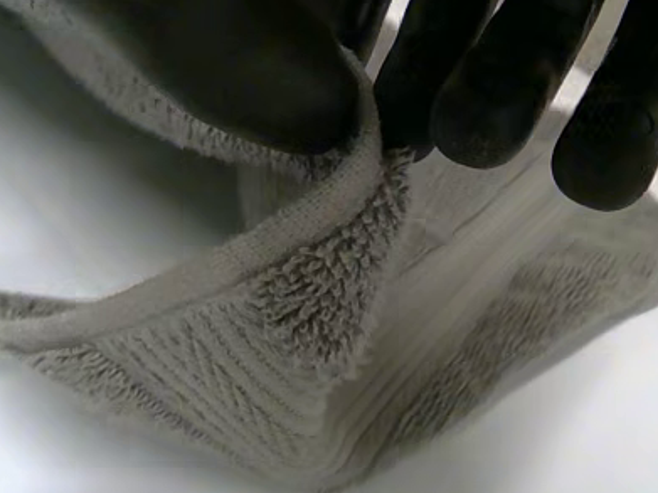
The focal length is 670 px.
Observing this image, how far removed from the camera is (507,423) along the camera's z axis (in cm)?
28.6

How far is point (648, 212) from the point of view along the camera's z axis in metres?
0.40

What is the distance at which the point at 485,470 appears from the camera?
270mm

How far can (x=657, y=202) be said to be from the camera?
0.42 metres

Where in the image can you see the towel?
(283, 372)

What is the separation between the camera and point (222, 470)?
0.23 meters

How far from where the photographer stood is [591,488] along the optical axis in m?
0.28

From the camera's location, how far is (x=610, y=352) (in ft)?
1.08

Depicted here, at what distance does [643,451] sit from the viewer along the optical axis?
0.30 meters
